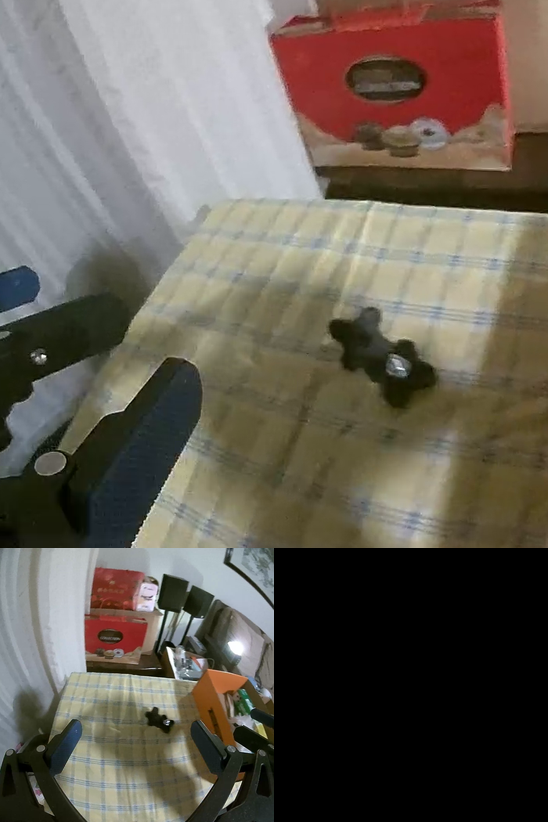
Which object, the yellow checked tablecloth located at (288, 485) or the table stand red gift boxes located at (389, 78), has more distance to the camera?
The table stand red gift boxes, I'd say.
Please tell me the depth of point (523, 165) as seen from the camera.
The depth is 61.9 cm.
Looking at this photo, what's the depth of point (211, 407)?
Its depth is about 33.4 cm.
